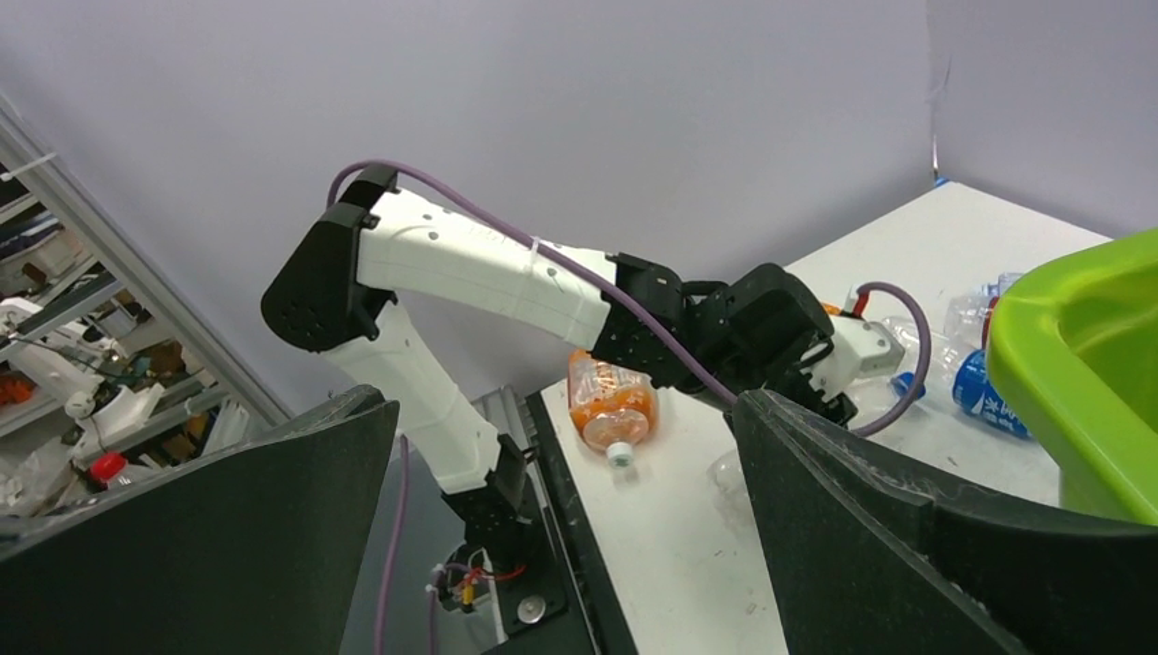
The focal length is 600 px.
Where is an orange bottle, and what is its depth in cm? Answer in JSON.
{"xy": [613, 403], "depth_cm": 70.9}
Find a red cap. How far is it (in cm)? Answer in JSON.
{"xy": [107, 467], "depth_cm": 71.3}
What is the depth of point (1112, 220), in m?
0.690
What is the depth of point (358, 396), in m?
0.133
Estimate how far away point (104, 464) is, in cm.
71.4
